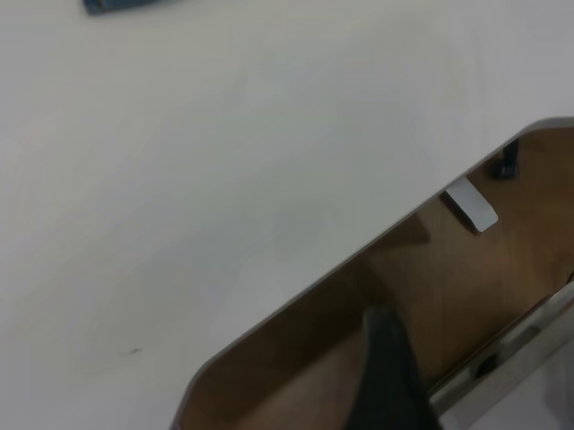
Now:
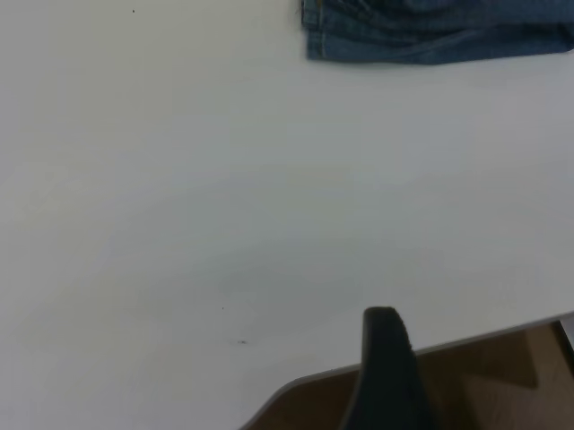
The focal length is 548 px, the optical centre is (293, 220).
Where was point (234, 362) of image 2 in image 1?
[166, 373]
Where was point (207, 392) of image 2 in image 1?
[150, 414]
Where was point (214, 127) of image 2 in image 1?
[43, 133]
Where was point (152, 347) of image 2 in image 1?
[73, 393]
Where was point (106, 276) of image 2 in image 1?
out of view
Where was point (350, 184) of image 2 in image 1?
[214, 148]
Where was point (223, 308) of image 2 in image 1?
[133, 324]
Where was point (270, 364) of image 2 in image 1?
[203, 359]
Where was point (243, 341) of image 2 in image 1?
[167, 349]
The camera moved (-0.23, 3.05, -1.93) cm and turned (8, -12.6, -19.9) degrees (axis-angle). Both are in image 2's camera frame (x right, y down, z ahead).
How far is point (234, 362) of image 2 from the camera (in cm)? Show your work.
Match in image 1: (166, 373)
Lens distortion: small
Corrected for the turn = (166, 373) rotated by (-8, 12.6, 19.9) degrees = (226, 418)
Parallax in y = 418 - 362 = 56 px
Pixels from centre = 418 - 220 = 198 px
Depth = (focal length * move down - pixels from centre * move ahead) / parallax = (548 * 3.05 - 198 * (-1.93)) / 56 = (1671.4 - (-382.14)) / 56 = 2053.54 / 56 = 36.7 cm
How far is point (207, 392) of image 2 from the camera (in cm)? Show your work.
Match in image 1: (150, 414)
Lens distortion: small
Corrected for the turn = (150, 414) rotated by (-8, 12.6, 19.9) degrees = (197, 451)
Parallax in y = 451 - 392 = 59 px
Pixels from centre = 451 - 220 = 231 px
Depth = (focal length * move down - pixels from centre * move ahead) / parallax = (548 * 3.05 - 231 * (-1.93)) / 59 = (1671.4 - (-445.83)) / 59 = 2117.23 / 59 = 35.9 cm
